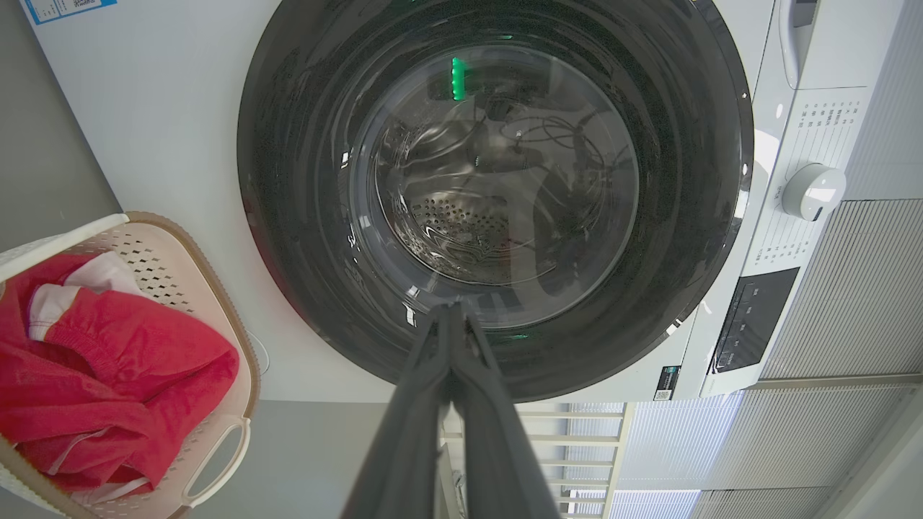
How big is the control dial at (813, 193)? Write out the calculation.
Physical size: about 5.1 cm
Edges: (805, 219), (823, 165)
Size in the image = sqrt((823 - 805)^2 + (219 - 165)^2) = 57 px
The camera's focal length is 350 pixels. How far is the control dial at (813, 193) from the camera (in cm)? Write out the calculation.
Depth = focal length * physical size / size in the image = 350 * 5.1 / 57 = 31.3 cm
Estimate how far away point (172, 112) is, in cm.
33.7
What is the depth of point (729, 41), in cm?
24.8
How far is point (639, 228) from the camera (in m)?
0.338
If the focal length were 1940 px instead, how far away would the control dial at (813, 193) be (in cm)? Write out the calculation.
Depth = focal length * physical size / size in the image = 1940 * 5.1 / 57 = 173.6 cm
